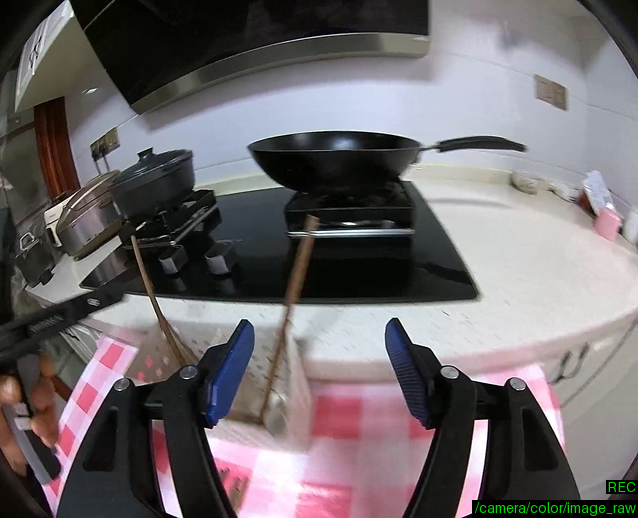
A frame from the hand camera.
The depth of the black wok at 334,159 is 0.285 m.
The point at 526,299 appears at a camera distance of 0.231 m.
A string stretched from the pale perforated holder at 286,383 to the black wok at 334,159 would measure 0.253 m.
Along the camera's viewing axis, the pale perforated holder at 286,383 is 0.187 m out.
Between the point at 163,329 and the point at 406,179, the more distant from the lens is the point at 406,179.
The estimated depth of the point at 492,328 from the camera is 0.211 m.
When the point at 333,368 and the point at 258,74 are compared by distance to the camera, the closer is the point at 333,368.
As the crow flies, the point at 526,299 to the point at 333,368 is 0.259 m.
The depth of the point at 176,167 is 0.435 m.
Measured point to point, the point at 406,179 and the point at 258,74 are 0.545 m apart.
